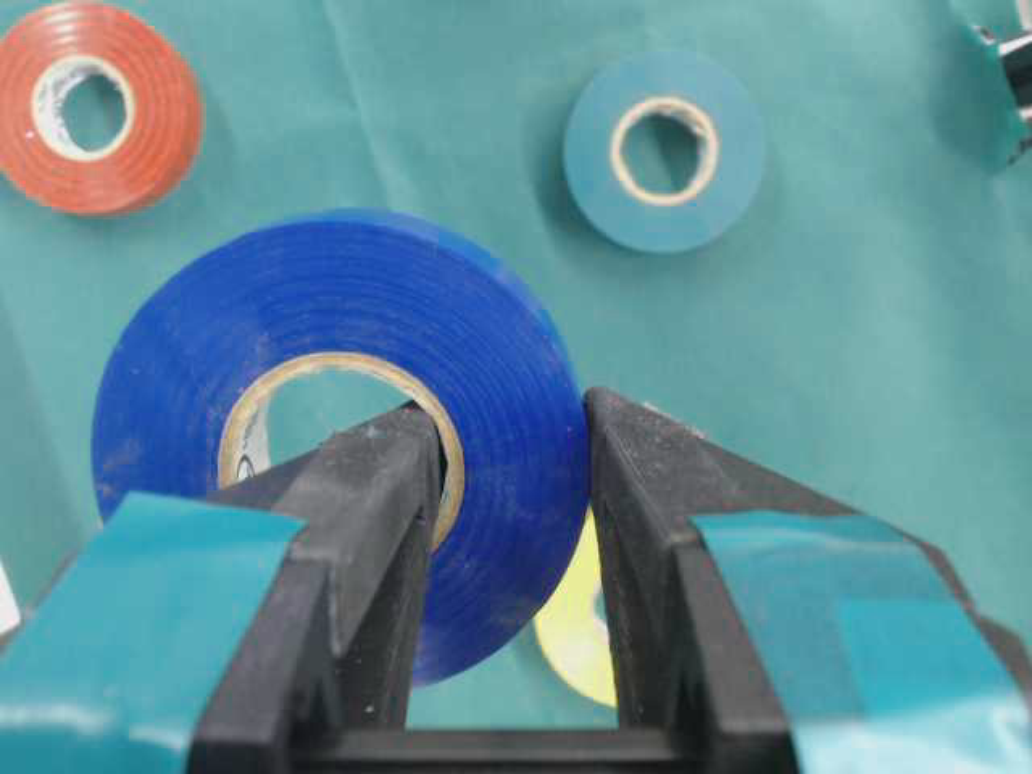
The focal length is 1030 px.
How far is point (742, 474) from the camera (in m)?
0.118
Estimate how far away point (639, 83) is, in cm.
36.7
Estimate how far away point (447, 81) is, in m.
0.382
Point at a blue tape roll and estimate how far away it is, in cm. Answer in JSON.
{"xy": [665, 79], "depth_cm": 36.7}
